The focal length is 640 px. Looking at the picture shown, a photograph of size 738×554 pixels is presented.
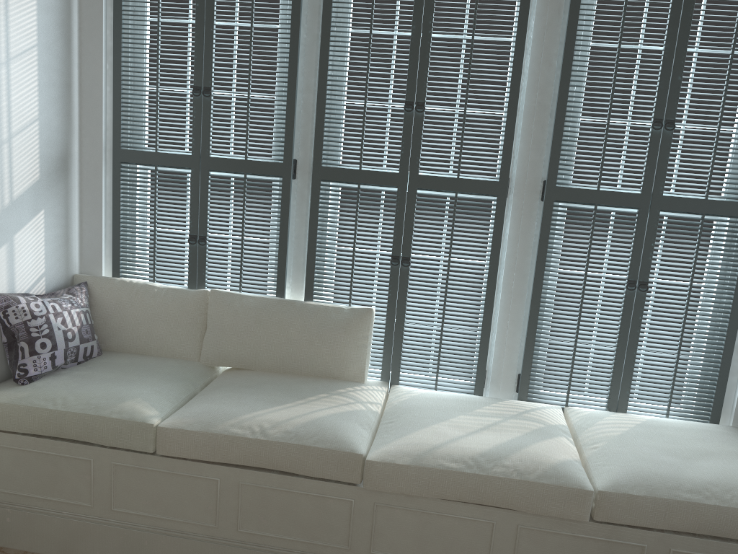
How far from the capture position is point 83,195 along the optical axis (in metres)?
3.07

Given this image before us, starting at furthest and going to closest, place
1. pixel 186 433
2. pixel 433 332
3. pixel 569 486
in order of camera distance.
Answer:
1. pixel 433 332
2. pixel 186 433
3. pixel 569 486

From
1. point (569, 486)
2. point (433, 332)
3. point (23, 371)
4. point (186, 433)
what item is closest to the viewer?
point (569, 486)

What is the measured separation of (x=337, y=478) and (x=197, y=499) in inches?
21.6

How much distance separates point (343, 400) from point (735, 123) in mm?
1934

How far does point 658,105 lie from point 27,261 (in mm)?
2715

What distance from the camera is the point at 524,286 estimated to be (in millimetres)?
2861

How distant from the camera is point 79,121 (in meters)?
2.99

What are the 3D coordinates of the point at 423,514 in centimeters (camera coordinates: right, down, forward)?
(19, 84, 226)

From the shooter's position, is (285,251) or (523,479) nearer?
(523,479)

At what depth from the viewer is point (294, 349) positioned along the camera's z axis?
285cm

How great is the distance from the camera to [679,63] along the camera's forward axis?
2.56 metres

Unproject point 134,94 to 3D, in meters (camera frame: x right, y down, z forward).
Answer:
(-1.07, -0.84, 2.92)

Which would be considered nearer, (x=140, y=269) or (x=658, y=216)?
(x=658, y=216)

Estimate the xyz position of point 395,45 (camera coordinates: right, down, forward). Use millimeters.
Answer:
(115, -1007, 2786)

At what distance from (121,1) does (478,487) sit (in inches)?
99.7

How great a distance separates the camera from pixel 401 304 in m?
2.90

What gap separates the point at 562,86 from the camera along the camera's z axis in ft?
8.66

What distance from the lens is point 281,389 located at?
270cm

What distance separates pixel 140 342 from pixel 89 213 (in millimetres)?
683

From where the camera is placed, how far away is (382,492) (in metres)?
2.27

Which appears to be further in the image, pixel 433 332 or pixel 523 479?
pixel 433 332

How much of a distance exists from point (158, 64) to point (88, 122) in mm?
457
